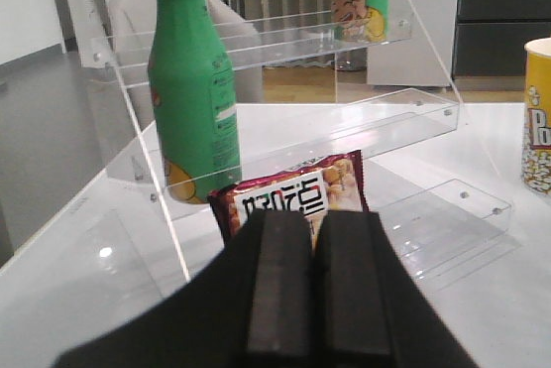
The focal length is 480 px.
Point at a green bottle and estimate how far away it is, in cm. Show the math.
Pixel: (190, 72)
Endpoints: (149, 77), (230, 64)
Size in pixels = √((230 − 149)² + (77 − 64)²) = 82 px
Actual size ≈ 6.2 cm
Depth = focal length × actual size / size in pixels = 480 × 6.2 / 82 = 36.3 cm
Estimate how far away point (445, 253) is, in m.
0.500
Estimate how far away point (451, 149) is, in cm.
74.7
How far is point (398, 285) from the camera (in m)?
0.087
